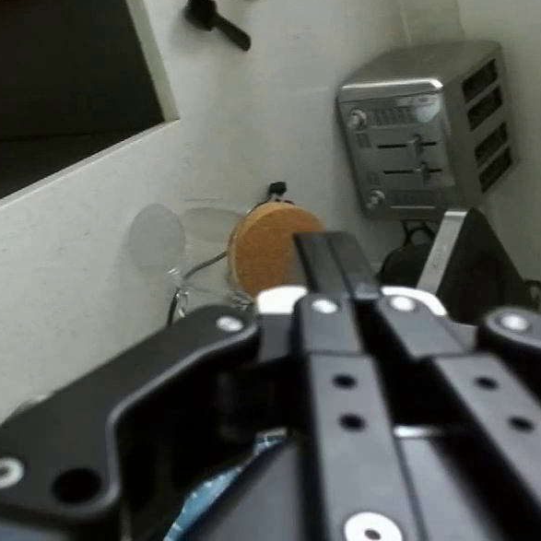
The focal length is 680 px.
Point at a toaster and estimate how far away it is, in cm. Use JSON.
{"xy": [419, 126], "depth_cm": 105.0}
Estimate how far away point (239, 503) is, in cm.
8.5
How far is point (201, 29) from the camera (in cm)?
92.7
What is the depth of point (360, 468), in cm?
8.1
